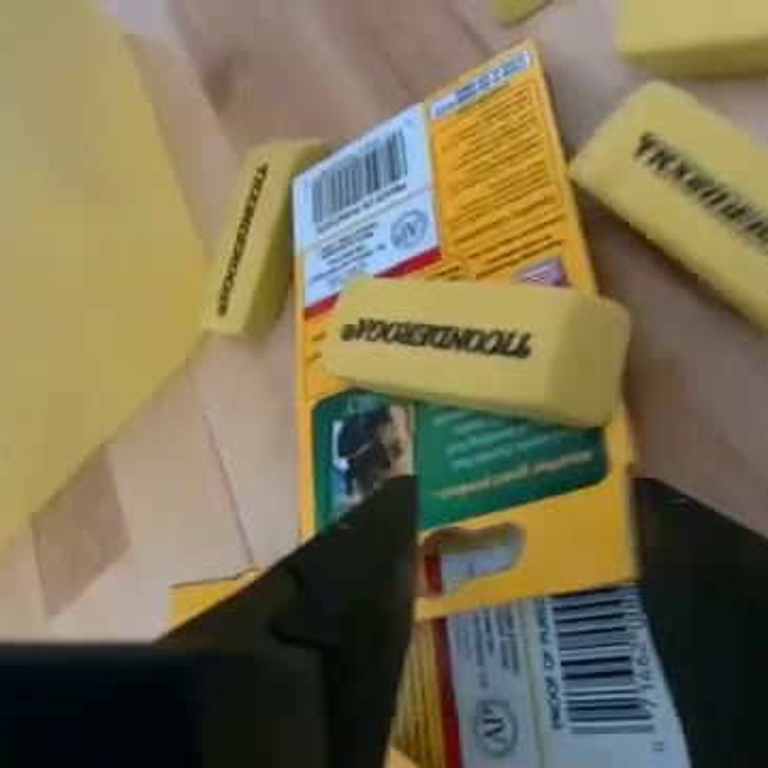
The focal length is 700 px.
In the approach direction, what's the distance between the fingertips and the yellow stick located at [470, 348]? about 2.1 cm
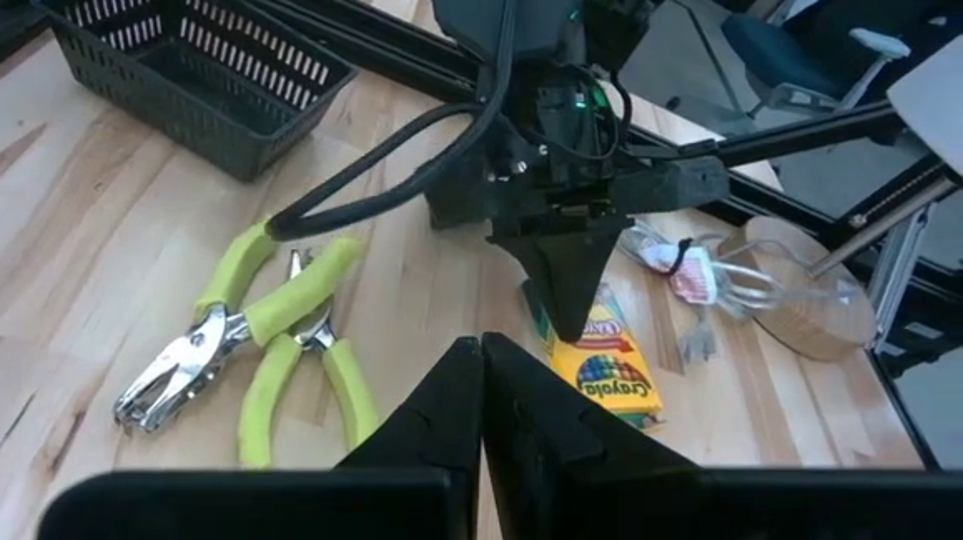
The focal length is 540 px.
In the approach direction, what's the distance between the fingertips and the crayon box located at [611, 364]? about 20.7 cm
